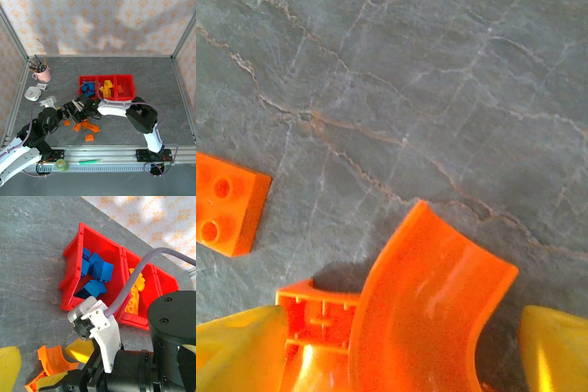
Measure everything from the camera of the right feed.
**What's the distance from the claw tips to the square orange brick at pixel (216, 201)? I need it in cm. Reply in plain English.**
The square orange brick at pixel (216, 201) lies roughly 8.1 cm from the fingertips.

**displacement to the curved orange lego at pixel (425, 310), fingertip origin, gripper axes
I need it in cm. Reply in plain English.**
Relative to the jaws and in their own frame, the curved orange lego at pixel (425, 310) is 0.6 cm right, 0.6 cm up and 0.1 cm back.

